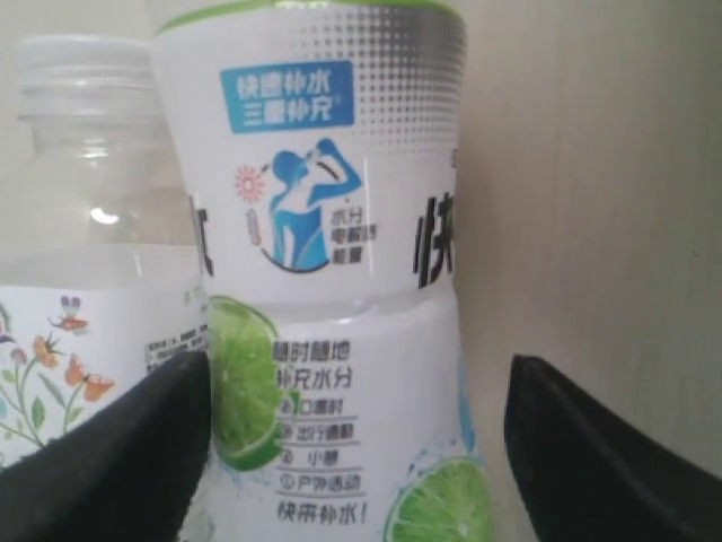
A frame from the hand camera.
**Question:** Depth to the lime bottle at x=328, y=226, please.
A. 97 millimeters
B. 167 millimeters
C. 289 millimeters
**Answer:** A.

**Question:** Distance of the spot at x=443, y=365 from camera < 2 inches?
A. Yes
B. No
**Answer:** B.

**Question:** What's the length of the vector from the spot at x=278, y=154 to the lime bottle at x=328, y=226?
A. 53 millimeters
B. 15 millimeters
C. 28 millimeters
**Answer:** B.

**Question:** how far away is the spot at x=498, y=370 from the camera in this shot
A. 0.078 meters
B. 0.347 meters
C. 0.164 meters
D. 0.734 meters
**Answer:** C.

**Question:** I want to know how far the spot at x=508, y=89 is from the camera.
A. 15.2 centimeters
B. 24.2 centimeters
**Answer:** A.

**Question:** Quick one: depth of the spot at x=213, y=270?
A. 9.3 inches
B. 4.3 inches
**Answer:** B.

